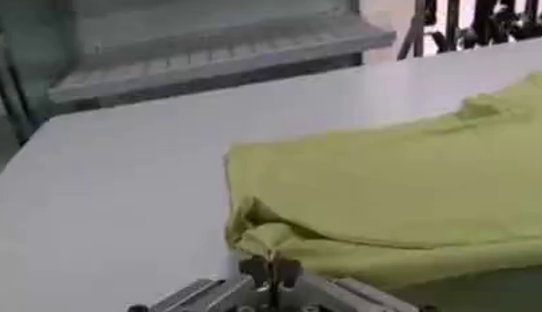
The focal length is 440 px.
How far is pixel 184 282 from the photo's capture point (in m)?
0.307

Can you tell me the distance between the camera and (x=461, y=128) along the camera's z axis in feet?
1.529

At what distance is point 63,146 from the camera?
569mm

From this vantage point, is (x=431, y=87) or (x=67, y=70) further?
(x=67, y=70)

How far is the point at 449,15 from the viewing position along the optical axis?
50.03 inches

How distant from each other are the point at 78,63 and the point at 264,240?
1.205 metres

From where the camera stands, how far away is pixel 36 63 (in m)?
1.068

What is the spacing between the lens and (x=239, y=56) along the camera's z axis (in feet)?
3.765

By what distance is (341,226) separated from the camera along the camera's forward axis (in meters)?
0.338

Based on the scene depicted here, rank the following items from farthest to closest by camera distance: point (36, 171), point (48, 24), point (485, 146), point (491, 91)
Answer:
point (48, 24)
point (491, 91)
point (36, 171)
point (485, 146)

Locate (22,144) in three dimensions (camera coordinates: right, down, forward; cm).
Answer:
(-59.7, -2.7, 101.4)

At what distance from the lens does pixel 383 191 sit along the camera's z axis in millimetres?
378

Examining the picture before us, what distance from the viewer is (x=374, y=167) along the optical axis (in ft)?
1.362

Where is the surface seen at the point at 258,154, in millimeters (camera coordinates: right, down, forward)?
(-14, -2, 458)

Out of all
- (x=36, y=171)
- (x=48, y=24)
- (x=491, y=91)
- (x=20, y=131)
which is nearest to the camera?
(x=36, y=171)

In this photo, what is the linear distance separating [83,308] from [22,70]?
0.871 meters

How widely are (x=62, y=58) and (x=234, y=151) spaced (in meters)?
1.008

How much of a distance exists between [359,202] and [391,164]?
0.071m

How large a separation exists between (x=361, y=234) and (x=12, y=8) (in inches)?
39.68

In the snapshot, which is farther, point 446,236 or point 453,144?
point 453,144

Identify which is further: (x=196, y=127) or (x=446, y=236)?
(x=196, y=127)

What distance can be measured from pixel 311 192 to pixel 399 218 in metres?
0.078

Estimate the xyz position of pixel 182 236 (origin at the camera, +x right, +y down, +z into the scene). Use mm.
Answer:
(-74, 66, 358)
